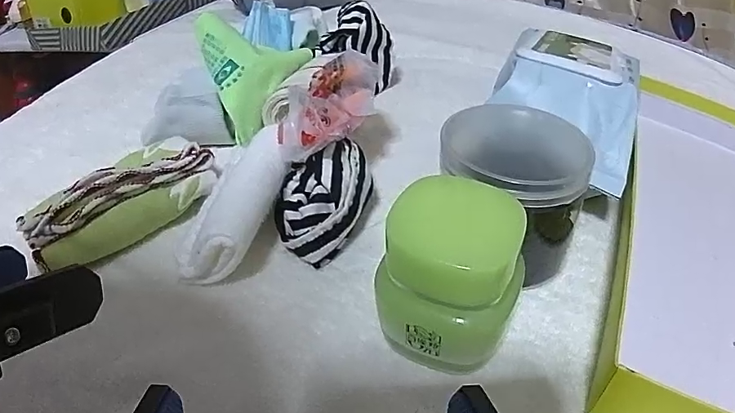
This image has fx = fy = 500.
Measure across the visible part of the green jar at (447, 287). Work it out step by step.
Actual size ≈ 7.2 cm
Opposite edges: (432, 366), (468, 179)
Size in the image = sqrt((468 - 432)^2 + (366 - 179)^2) = 190 px
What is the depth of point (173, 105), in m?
0.303
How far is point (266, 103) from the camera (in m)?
0.302
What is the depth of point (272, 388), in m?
0.194
